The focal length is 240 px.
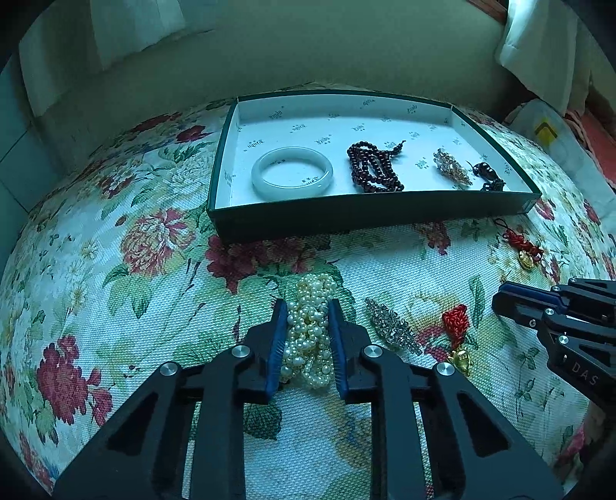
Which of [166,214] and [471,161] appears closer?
[166,214]

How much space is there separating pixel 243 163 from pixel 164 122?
0.955 ft

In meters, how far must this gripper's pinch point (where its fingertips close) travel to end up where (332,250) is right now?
0.05

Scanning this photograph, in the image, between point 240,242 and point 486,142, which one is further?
point 486,142

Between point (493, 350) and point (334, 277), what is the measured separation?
0.12m

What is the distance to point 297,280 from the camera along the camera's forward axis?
0.476ft

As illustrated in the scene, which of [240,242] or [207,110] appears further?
[207,110]

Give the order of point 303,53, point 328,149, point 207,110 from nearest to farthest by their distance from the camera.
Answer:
point 328,149
point 207,110
point 303,53

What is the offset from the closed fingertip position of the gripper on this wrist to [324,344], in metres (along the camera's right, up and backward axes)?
(0.009, -0.012, 0.021)

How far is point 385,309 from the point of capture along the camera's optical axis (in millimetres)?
124

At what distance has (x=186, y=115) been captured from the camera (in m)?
0.35

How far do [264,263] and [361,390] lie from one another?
105 mm

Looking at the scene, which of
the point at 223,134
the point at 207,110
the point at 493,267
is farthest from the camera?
the point at 207,110

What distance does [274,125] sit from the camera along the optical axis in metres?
0.26

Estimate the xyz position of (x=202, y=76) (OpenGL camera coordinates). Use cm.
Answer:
(-22.0, 36.1, -36.4)

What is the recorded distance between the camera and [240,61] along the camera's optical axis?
366 millimetres

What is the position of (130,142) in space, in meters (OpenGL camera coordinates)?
(-0.322, 0.193, -0.310)

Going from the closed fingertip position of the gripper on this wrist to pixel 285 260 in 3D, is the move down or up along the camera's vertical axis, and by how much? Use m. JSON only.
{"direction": "up", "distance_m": 0.027}

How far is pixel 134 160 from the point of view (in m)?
0.23

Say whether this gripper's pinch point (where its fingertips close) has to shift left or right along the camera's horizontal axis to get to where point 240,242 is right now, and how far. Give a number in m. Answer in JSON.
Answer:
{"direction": "left", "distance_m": 0.046}

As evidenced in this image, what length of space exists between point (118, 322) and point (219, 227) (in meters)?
0.10

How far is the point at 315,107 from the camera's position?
0.27 metres

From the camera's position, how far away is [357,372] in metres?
0.07

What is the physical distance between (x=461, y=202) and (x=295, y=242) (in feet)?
0.44

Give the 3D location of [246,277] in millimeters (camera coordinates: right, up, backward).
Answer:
(-38, -18, -145)

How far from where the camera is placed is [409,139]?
0.25 meters

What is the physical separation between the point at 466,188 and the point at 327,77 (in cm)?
42.2
